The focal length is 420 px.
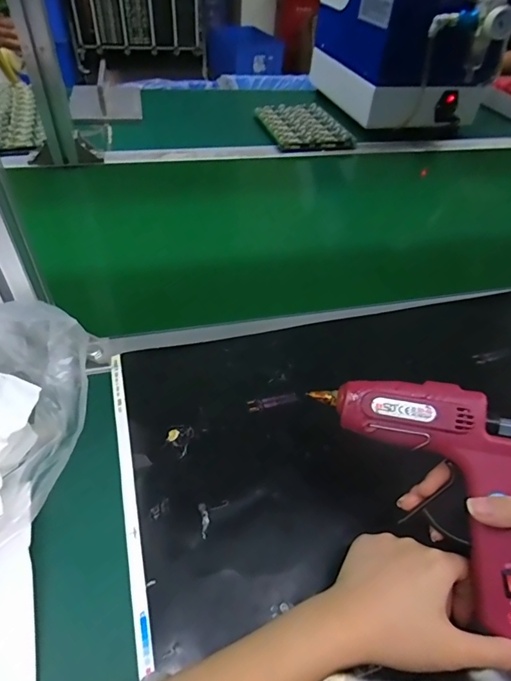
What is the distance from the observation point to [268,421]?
15.03 inches

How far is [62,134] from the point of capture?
2.126ft

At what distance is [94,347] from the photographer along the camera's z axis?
41.3 cm

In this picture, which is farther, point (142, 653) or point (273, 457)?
point (273, 457)

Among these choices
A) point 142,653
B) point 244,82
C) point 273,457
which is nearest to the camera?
point 142,653

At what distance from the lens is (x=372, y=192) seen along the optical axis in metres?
0.986

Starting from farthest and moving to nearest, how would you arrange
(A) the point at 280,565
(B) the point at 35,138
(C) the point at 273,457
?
(B) the point at 35,138, (C) the point at 273,457, (A) the point at 280,565

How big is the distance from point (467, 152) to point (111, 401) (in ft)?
2.759

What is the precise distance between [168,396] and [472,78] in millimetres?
790

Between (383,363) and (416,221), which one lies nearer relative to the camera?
(383,363)

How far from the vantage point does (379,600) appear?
247 mm

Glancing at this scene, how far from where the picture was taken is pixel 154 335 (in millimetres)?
446

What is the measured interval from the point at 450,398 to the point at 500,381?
0.666 ft

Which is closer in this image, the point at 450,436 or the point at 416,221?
the point at 450,436

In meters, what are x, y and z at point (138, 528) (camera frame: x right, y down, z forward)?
(-0.087, 0.138, 0.312)

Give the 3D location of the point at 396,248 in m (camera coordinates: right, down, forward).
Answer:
(0.371, -0.244, 1.115)

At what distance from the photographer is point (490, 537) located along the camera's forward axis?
0.262m

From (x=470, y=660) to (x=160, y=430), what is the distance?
260 millimetres

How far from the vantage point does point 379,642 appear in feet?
0.776

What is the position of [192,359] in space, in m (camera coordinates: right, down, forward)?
(-0.063, 0.019, 0.422)

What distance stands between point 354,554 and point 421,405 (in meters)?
0.108

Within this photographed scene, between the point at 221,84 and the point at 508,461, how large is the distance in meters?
1.576

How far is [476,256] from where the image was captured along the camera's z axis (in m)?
1.049
